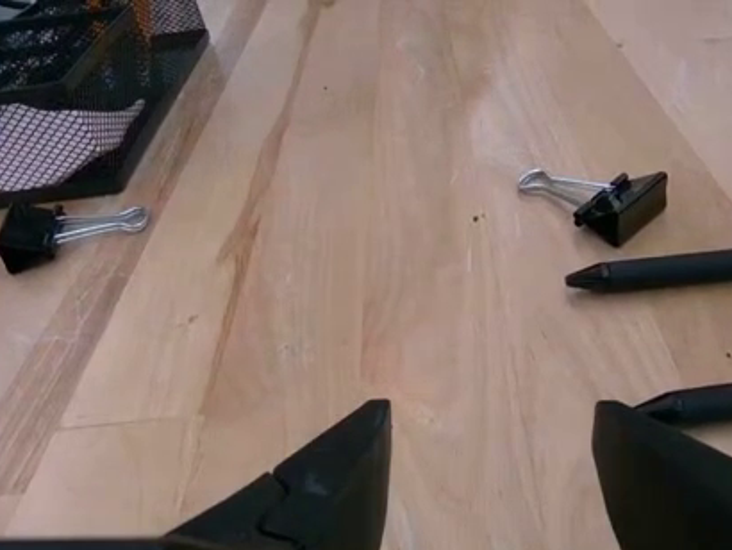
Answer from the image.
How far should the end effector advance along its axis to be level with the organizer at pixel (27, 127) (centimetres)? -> 20.8 centimetres
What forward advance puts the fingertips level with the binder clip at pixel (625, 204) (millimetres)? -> 109 millimetres
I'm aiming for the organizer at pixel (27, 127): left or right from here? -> left
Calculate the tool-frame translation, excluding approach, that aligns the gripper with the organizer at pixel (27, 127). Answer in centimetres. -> 21.7 centimetres left / 4.8 centimetres up
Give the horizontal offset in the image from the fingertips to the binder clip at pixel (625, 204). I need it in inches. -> 2.2 inches right
